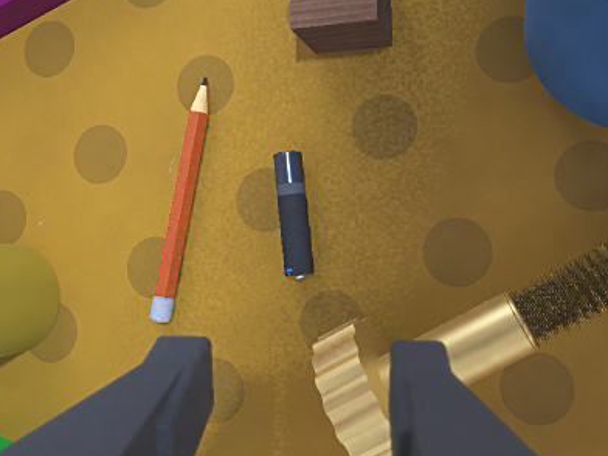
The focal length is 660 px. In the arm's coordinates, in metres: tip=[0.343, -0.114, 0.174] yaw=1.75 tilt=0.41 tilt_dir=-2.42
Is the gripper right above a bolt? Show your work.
Bolt: pixel (518, 320)
Spot straight below the gripper: (402, 312)
Error right in the picture ≈ 0.039 m
Error up in the picture ≈ 0.002 m
Picture right, in the arm's axes = (cos(yaw), sin(yaw)) = (cos(1.75), sin(1.75)) = (-0.178, 0.984)
Picture up, in the arm's axes = (-sin(yaw), cos(yaw)) = (-0.984, -0.178)
Move = error right * picture right + error up * picture up = 0.039 * (-0.178, 0.984) + 0.002 * (-0.984, -0.178) = (-0.009, 0.038) m
Target = tip + move = (0.343, -0.114) + (-0.009, 0.038) = (0.334, -0.076) m
Distance to move = sqrt((-0.009)^2 + 0.038^2) = 0.039 m
Lined up (within 0.02 m)? 0.039 >= 0.02, so no
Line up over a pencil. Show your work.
Pencil: pixel (180, 208)
Spot straight below the gripper: (402, 312)
Error right in the picture ≈ -0.082 m
Error up in the picture ≈ 0.035 m
Picture right, in the arm's axes = (cos(yaw), sin(yaw)) = (cos(1.75), sin(1.75)) = (-0.178, 0.984)
Picture up, in the arm's axes = (-sin(yaw), cos(yaw)) = (-0.984, -0.178)
Move = error right * picture right + error up * picture up = -0.082 * (-0.178, 0.984) + 0.035 * (-0.984, -0.178) = (-0.020, -0.087) m
Target = tip + move = (0.343, -0.114) + (-0.020, -0.087) = (0.323, -0.201) m
Distance to move = sqrt((-0.020)^2 + (-0.087)^2) = 0.089 m
Lined up before moving (within 0.02 m)? 0.089 >= 0.02, so no
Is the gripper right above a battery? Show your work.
Battery: pixel (293, 214)
Spot straight below the gripper: (402, 312)
Error right in the picture ≈ -0.038 m
Error up in the picture ≈ 0.033 m
Picture right, in the arm's axes = (cos(yaw), sin(yaw)) = (cos(1.75), sin(1.75)) = (-0.178, 0.984)
Picture up, in the arm's axes = (-sin(yaw), cos(yaw)) = (-0.984, -0.178)
Move = error right * picture right + error up * picture up = -0.038 * (-0.178, 0.984) + 0.033 * (-0.984, -0.178) = (-0.026, -0.043) m
Target = tip + move = (0.343, -0.114) + (-0.026, -0.043) = (0.317, -0.157) m
Distance to move = sqrt((-0.026)^2 + (-0.043)^2) = 0.050 m
Lined up (within 0.02 m)? 0.050 >= 0.02, so no
